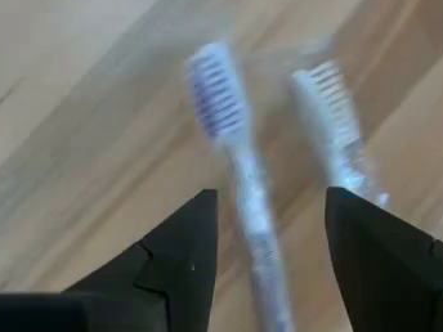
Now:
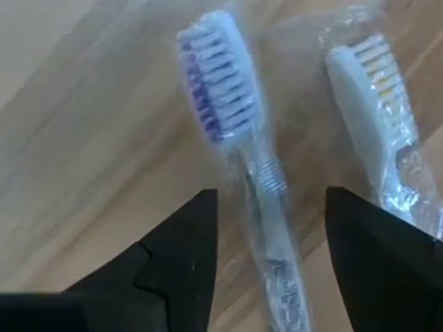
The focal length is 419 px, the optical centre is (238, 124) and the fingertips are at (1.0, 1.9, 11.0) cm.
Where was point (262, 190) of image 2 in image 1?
[248, 175]
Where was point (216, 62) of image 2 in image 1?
[214, 79]
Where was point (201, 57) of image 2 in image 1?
[203, 76]
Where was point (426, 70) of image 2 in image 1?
[366, 86]
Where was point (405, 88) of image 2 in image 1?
[349, 99]
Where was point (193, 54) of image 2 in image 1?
[197, 74]
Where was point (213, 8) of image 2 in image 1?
[210, 40]
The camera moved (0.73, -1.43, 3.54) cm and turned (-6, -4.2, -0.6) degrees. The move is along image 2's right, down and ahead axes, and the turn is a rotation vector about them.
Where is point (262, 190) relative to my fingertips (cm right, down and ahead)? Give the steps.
Match in image 1: (248, 175)
Lens distortion: small
Corrected for the turn = (248, 175) rotated by (6, 4.2, 0.6) degrees = (278, 131)
Parallax in y = 131 − 190 = -59 px
Pixels from centre = 131 − 124 = 7 px
Depth = (focal length × move down − pixels from centre × move ahead) ÷ parallax = (419 × (-1.43) − 7 × 3.54) ÷ (-59) = (-599.17 − 24.78) ÷ (-59) = -623.95 ÷ (-59) = 10.6 cm
Right of the camera = (x − centre x) × depth ÷ focal length = (262 − 238) × 10.6 ÷ 419 = 0.6 cm
Down from the camera = (y − centre y) × depth ÷ focal length = (190 − 124) × 10.6 ÷ 419 = 1.7 cm
From the fingertips = (right, down, depth) − fingertips = (0.6, 1.7, 10.6) − (1.0, 1.9, 11.0) = (-0.4, -0.2, -0.4) cm
Between the fingers? yes
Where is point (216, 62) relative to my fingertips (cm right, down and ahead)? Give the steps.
Match in image 1: (214, 79)
Lens distortion: small
Corrected for the turn = (214, 79) rotated by (6, 4.2, 0.6) degrees = (245, 34)
Parallax in x = 245 − 216 = 29 px
Pixels from centre = 245 − 238 = 7 px
Depth = (focal length × move right − pixels from centre × move ahead) ÷ parallax = (419 × 0.73 − 7 × 3.54) ÷ 29 = (305.87 − 24.78) ÷ 29 = 281.09 ÷ 29 = 9.7 cm
Right of the camera = (x − centre x) × depth ÷ focal length = (216 − 238) × 9.7 ÷ 419 = -0.5 cm
Down from the camera = (y − centre y) × depth ÷ focal length = (62 − 124) × 9.7 ÷ 419 = -1.4 cm
From the fingertips = (right, down, depth) − fingertips = (-0.5, -1.4, 9.7) − (1.0, 1.9, 11.0) = (-1.5, -3.3, -1.3) cm
Between the fingers? no
